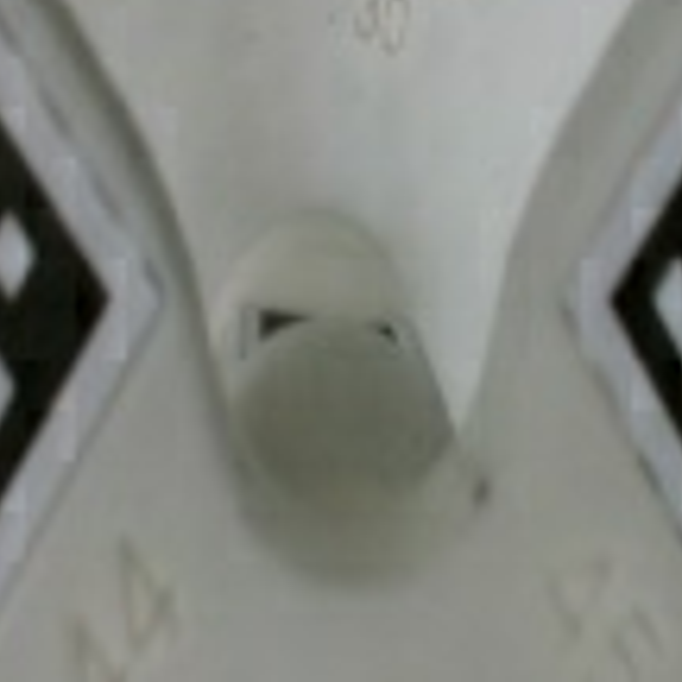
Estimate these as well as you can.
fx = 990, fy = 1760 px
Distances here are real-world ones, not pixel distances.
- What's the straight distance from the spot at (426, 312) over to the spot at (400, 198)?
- ~1.3 centimetres.
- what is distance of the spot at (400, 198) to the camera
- ~18.0 centimetres.
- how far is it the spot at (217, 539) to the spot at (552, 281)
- ~2.6 centimetres.
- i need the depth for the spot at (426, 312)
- ~18.3 centimetres.
